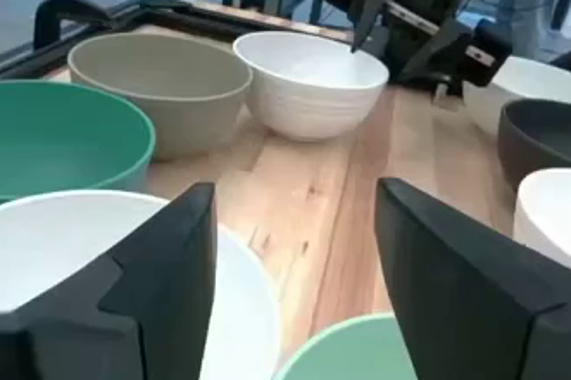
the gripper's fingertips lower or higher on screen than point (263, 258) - higher
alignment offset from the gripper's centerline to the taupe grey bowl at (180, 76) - left 69mm; down 96mm
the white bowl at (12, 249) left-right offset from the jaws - left 117mm
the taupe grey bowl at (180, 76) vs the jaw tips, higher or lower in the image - higher
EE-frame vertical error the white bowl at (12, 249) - down 96mm
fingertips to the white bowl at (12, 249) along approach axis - 125mm
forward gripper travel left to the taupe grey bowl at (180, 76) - 403mm
